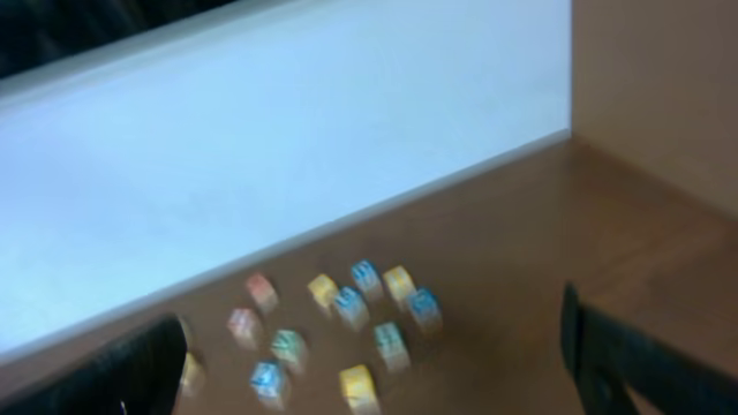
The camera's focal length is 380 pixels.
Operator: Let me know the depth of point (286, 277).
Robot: It's about 632 mm away.
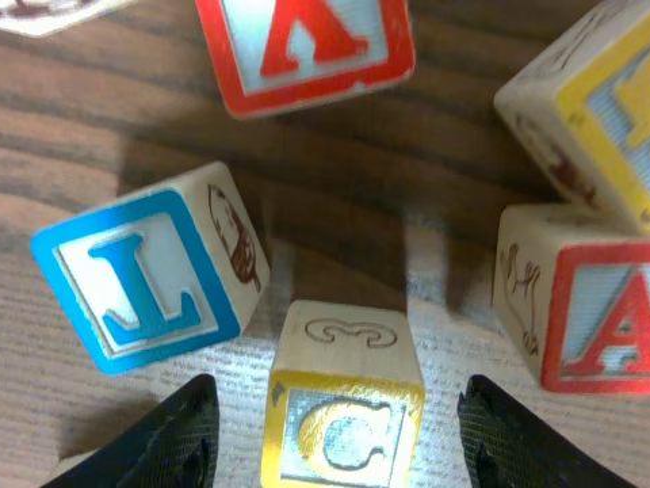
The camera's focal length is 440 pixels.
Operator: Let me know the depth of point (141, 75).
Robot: It's about 97 mm away.
